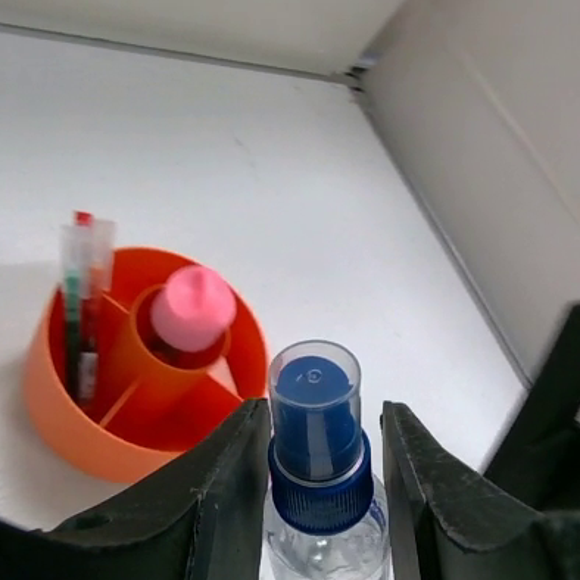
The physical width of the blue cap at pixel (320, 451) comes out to 1.8 cm.
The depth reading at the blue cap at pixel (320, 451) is 10.8 cm.
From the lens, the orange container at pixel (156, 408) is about 37.5 cm away.
